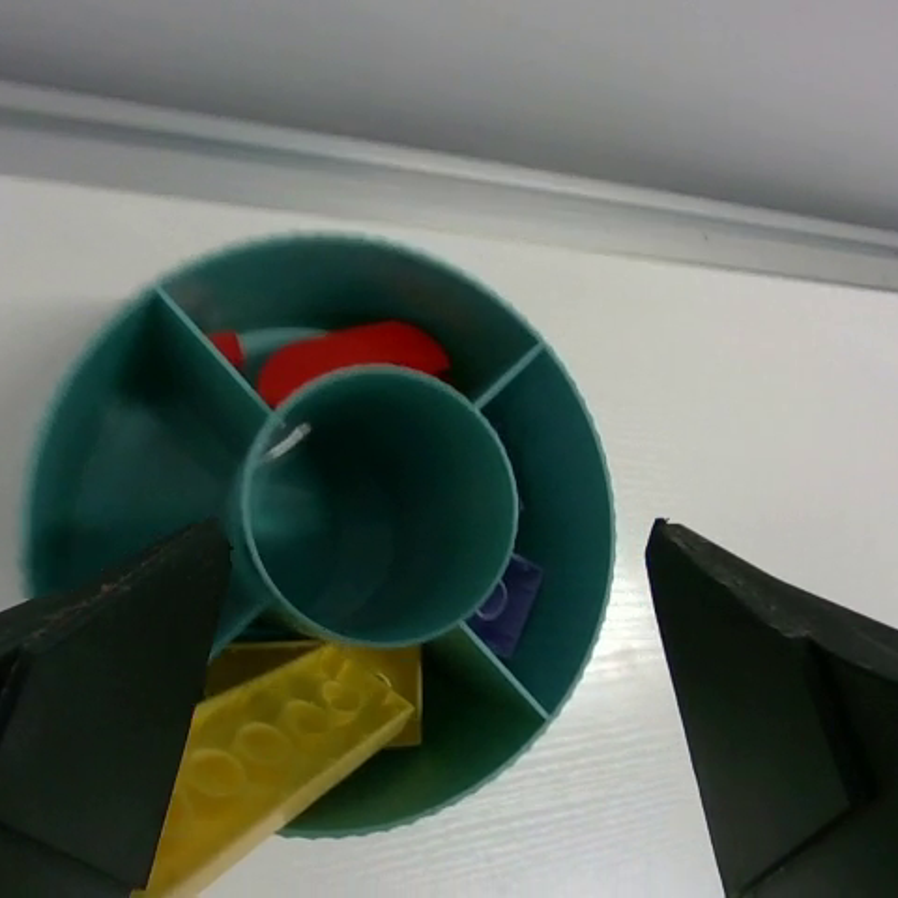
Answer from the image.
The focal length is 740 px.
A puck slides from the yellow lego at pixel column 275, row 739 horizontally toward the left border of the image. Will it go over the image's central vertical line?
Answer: no
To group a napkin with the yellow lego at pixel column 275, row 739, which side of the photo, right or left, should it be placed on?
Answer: left
